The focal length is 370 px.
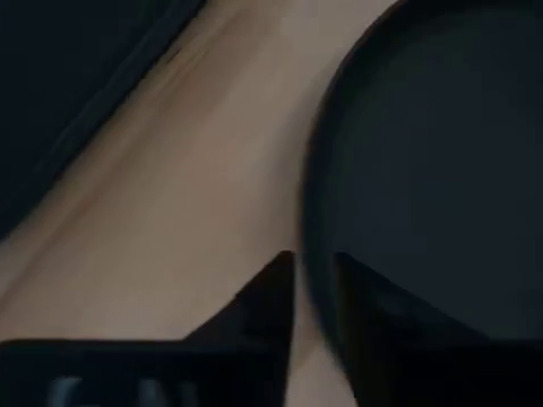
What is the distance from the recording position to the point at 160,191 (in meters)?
0.179

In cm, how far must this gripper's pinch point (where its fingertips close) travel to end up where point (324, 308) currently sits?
7.8

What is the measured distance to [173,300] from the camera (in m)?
0.185

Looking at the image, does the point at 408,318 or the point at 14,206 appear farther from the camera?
the point at 14,206

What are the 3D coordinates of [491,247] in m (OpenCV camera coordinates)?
(0.125, 0.025, 0.202)

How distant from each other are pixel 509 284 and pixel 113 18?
0.249m

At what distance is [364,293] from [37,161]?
15.5 cm

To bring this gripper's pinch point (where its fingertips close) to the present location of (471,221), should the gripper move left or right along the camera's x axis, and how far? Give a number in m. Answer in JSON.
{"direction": "right", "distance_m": 0.098}

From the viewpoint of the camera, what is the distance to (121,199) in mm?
175

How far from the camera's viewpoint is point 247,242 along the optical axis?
188 millimetres

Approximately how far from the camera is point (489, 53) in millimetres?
195

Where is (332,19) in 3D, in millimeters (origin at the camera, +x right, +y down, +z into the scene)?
(32, -96, 190)

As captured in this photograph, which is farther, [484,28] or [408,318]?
[484,28]

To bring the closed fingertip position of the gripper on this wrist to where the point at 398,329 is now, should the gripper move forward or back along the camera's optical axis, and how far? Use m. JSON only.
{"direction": "back", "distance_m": 0.047}

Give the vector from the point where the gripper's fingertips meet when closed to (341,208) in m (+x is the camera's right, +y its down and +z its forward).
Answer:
(0.021, -0.018, 0.077)

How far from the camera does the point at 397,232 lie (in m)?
0.192

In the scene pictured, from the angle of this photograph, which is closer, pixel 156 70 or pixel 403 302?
pixel 403 302

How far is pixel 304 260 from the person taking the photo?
180 millimetres

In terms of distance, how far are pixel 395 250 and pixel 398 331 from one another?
0.138 metres

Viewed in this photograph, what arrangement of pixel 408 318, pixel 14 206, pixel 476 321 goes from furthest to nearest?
pixel 476 321, pixel 14 206, pixel 408 318

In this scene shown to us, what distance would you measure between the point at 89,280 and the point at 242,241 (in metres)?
0.075

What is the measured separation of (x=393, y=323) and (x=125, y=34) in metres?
0.169

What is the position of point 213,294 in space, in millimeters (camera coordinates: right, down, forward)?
(-30, 47, 188)

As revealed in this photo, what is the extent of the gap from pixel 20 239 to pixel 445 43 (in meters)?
0.231

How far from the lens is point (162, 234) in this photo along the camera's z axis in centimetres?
18.1

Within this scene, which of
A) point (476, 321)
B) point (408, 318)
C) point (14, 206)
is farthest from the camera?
point (476, 321)

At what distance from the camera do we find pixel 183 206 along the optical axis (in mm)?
182
